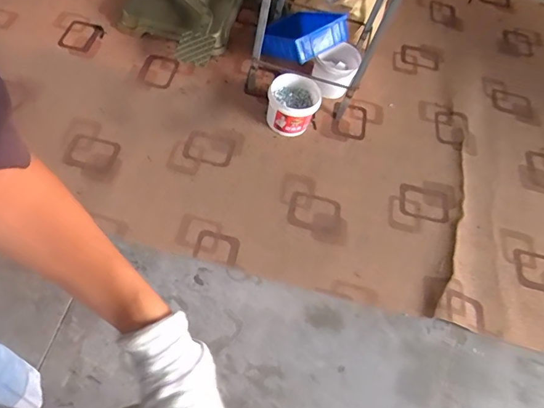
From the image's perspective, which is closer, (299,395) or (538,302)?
(299,395)

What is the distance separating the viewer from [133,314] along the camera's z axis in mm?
281

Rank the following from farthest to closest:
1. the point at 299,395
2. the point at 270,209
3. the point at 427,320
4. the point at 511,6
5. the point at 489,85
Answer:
the point at 511,6 > the point at 489,85 > the point at 270,209 > the point at 427,320 > the point at 299,395

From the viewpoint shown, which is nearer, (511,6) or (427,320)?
(427,320)

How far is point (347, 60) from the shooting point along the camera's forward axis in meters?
1.591

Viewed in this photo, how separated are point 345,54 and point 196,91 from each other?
1.933 ft

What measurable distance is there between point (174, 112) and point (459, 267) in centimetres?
110.4

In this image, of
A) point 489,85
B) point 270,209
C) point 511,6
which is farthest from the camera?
point 511,6

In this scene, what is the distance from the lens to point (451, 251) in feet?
4.664

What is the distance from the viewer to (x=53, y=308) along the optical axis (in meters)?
1.126

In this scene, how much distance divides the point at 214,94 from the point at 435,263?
39.71 inches

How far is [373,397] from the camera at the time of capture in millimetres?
1153

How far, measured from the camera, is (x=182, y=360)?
273mm

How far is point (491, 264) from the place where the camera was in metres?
1.426

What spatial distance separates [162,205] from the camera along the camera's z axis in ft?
4.516

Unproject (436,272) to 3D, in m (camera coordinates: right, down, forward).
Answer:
(0.519, 0.216, 1.387)

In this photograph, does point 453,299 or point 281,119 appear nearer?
point 453,299

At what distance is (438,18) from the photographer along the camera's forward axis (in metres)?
2.051

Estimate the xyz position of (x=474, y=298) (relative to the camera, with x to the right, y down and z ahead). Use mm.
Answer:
(615, 289, 1344)

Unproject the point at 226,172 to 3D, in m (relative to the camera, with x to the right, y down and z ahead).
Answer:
(-0.164, -0.113, 1.463)

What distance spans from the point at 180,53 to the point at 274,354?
1202 millimetres

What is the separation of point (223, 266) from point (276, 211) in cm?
27.2

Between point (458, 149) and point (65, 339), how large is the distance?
147.2cm
